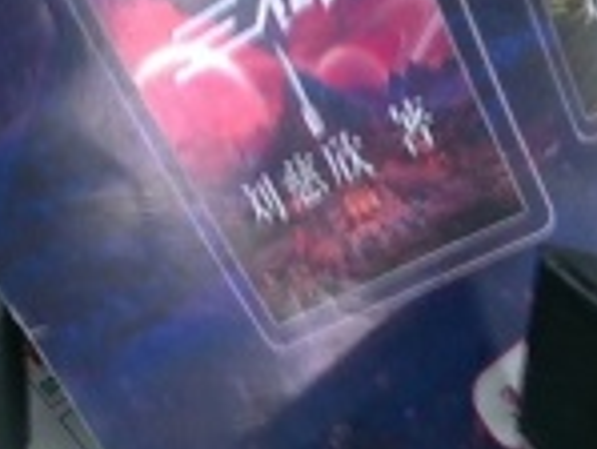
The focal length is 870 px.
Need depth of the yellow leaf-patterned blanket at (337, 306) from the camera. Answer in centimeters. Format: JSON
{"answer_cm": null}
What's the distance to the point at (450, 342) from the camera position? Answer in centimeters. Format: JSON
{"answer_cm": 9.5}
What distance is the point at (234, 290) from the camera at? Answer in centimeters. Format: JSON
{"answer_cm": 8.9}
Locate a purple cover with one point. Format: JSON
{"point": [298, 82]}
